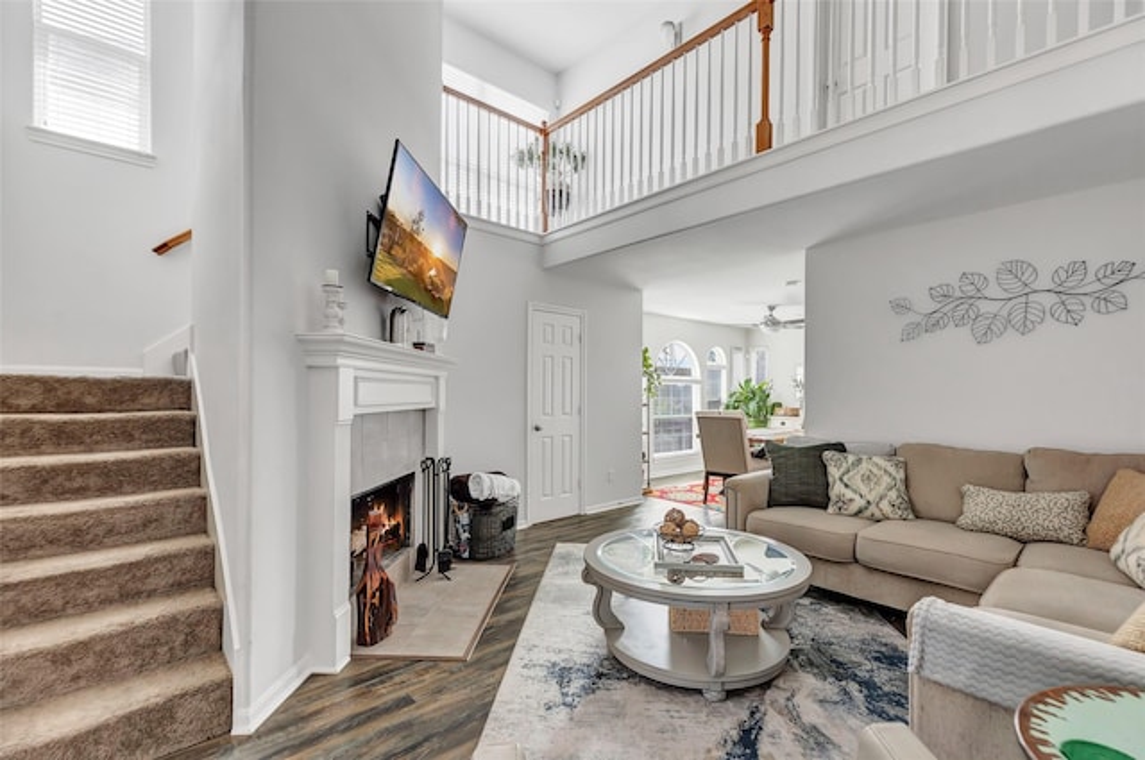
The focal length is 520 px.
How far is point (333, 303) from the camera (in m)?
2.289
